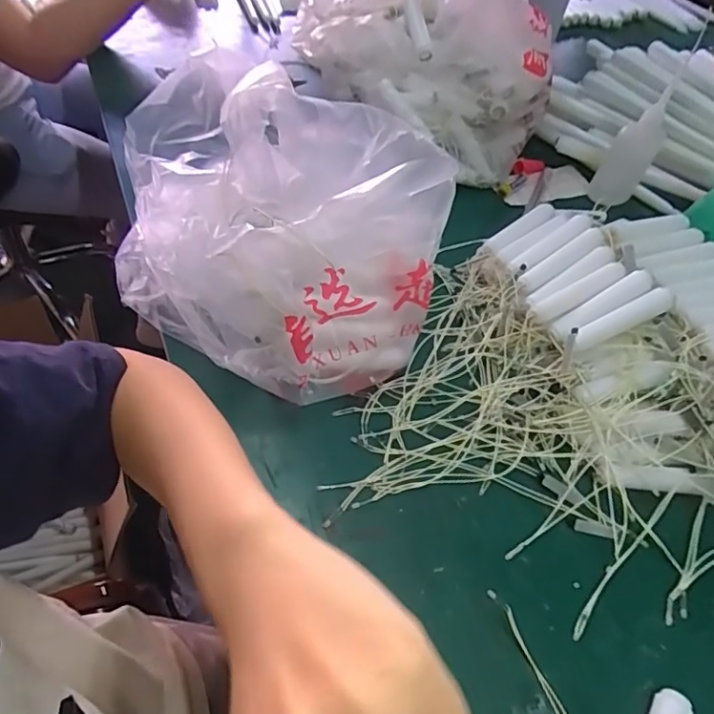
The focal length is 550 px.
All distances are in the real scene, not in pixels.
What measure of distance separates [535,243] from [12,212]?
99.9 cm

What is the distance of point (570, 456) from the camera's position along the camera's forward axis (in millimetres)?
428

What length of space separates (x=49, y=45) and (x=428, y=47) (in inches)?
20.24

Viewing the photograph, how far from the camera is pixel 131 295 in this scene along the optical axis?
0.486 meters

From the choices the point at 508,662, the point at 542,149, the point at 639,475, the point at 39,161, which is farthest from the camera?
the point at 39,161

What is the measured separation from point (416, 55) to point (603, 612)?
0.571 metres

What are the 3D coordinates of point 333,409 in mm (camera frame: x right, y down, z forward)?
(-20, 43, 443)

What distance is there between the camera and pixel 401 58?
628 millimetres

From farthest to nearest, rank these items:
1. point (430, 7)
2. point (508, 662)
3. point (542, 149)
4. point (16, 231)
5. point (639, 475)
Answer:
point (16, 231), point (542, 149), point (430, 7), point (639, 475), point (508, 662)

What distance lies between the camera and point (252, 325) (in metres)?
0.444

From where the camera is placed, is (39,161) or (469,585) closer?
(469,585)

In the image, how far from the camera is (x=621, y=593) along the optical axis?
1.262ft

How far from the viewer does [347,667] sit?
0.489 feet

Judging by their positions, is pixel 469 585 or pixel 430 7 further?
pixel 430 7

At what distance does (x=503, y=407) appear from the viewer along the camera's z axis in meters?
0.450

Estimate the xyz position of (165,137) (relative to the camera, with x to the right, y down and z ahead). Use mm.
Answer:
(-189, -216, 532)

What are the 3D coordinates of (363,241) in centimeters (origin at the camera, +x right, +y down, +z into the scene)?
(0.4, -8.3, 39.4)

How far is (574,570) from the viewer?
389mm

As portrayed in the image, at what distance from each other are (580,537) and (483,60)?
0.498m

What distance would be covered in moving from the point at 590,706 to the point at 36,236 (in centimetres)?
169.5

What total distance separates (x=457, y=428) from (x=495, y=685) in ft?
0.578

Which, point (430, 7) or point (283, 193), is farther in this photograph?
point (430, 7)

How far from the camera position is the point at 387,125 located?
455 millimetres
